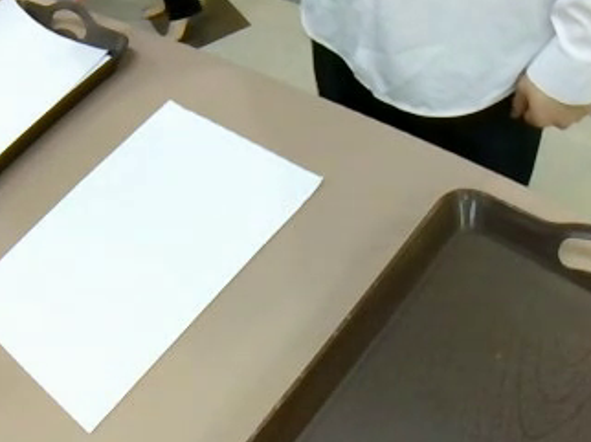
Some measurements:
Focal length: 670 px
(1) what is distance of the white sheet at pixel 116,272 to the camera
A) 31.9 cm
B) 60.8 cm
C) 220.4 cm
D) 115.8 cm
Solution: B) 60.8 cm
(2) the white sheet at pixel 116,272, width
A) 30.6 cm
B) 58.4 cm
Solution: A) 30.6 cm
